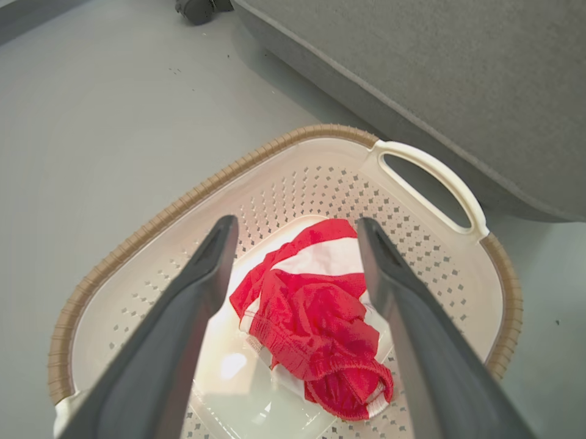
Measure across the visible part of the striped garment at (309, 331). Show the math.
True span ≈ 16.3 cm
Edges: (287, 242), (329, 413)
Span in pixels = sqrt((329 - 287)^2 + (413 - 242)^2) = 176 px
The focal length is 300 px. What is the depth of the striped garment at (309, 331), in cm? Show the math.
Distance = focal length * true span / span in pixels = 300 * 16.3 / 176 = 27.8 cm
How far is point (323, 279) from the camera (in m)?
0.300
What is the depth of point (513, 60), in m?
0.220
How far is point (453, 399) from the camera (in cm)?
5.2
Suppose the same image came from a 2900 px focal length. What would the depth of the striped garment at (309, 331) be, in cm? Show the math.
Distance = focal length * true span / span in pixels = 2900 * 16.3 / 176 = 268.6 cm
